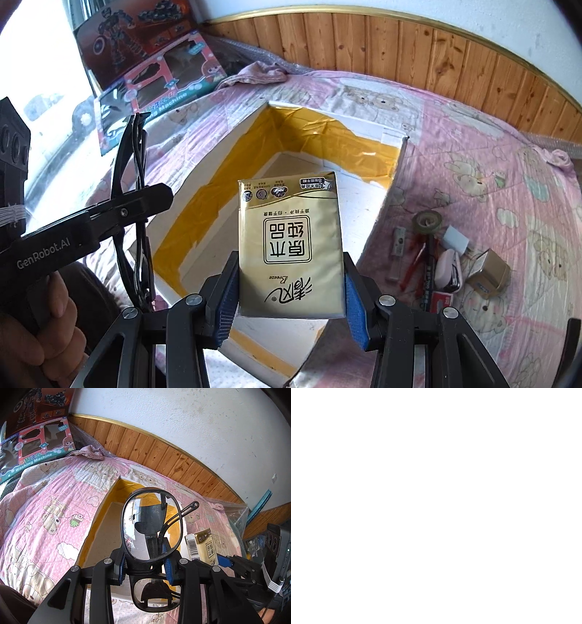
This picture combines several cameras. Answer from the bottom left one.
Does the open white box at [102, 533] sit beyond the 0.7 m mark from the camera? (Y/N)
N
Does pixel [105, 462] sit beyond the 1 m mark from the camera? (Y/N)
N
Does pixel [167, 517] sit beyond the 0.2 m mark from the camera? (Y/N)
N
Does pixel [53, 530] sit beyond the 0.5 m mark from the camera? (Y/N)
N
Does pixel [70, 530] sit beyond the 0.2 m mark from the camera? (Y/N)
Y
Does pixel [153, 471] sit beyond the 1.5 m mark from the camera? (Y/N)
N
